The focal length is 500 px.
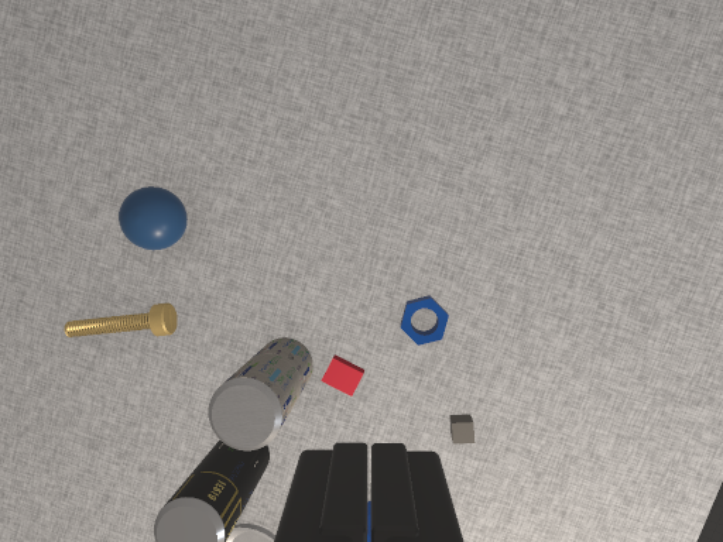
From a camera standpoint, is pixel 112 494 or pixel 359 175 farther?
pixel 112 494

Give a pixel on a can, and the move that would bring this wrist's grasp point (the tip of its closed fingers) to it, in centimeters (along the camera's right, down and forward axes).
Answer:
(260,394), offset (-7.1, 3.5, 23.3)

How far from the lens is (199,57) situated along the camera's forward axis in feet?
1.51

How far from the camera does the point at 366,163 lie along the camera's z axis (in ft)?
1.50

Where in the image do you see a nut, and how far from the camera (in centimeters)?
(429, 333), 44.9 centimeters

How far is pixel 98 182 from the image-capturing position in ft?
1.57

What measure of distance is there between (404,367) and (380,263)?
0.10 m

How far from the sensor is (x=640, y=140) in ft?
1.44

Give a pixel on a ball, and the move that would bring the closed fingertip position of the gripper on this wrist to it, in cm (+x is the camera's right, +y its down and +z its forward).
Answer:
[153,218], offset (-17.7, -9.5, 31.0)

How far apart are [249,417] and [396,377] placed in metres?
0.17

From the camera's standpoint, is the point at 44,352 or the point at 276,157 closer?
the point at 276,157

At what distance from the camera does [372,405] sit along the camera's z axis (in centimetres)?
47.7

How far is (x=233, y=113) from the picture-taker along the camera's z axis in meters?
0.46

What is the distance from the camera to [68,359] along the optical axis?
1.628 ft

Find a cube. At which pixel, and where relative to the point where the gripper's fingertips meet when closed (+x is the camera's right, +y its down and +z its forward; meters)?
(462, 429), offset (0.090, 0.093, 0.341)

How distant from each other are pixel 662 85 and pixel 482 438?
353 millimetres

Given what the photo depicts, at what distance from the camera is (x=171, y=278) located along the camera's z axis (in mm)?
481

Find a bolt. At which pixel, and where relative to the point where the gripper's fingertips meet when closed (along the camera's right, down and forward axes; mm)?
(157,321), offset (-187, -5, 342)

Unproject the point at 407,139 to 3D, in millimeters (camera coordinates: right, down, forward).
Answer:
(42, -119, 452)

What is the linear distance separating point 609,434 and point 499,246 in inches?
7.97

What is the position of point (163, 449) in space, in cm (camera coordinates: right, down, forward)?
(-19.7, 17.8, 49.7)

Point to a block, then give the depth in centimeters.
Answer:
(343,376), 46.3 centimeters
